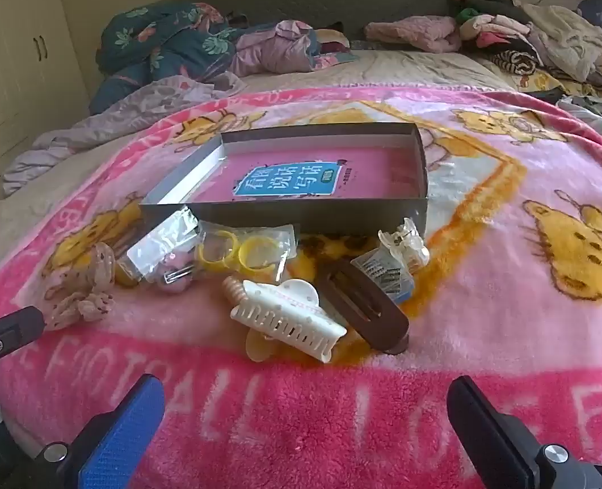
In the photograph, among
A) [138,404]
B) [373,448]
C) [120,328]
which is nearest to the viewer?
[138,404]

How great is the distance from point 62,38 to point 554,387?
132.53 inches

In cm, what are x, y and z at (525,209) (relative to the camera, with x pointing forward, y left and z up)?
(31.5, -23.8, 4.3)

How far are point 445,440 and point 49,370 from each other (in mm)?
337

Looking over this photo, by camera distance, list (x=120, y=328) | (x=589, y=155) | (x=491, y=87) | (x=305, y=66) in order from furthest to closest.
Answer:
(x=305, y=66) > (x=491, y=87) > (x=589, y=155) > (x=120, y=328)

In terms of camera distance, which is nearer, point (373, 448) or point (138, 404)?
point (138, 404)

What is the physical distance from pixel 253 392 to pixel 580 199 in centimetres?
42.3

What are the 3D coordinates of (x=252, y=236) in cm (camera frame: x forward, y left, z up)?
(30.0, 4.2, 0.7)

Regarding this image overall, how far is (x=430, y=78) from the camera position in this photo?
3.165ft

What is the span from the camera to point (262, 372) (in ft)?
0.741

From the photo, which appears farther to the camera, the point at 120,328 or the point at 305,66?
the point at 305,66

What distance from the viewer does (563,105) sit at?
1.094 meters

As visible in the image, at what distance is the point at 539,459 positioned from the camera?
0.182 ft

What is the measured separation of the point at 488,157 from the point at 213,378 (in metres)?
0.440

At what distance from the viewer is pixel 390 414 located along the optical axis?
0.184 meters

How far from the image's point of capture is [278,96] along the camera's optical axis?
31.98 inches

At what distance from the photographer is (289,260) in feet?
0.994

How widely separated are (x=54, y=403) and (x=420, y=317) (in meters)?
0.320

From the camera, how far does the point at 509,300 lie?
9.09 inches

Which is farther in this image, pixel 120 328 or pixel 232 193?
pixel 232 193

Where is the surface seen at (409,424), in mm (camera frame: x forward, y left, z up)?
(177, -64, -103)

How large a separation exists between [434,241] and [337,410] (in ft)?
0.581

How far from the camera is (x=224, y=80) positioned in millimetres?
1143
